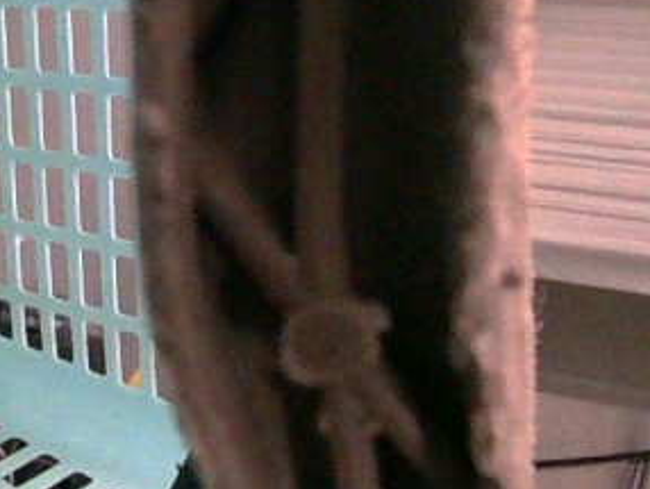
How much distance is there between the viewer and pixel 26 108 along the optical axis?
295 mm

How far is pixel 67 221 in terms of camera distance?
0.297m

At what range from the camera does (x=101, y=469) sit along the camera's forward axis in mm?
308

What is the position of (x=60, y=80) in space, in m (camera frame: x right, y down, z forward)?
(-0.085, -0.053, 0.283)

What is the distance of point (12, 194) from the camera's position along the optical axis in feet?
0.999

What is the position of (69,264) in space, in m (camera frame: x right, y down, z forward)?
(-0.086, 0.007, 0.300)

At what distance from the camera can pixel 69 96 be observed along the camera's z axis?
28.0 centimetres

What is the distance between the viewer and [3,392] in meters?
0.326

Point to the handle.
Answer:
[339,78]

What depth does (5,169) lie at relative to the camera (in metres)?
0.304

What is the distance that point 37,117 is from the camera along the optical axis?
29.2 centimetres
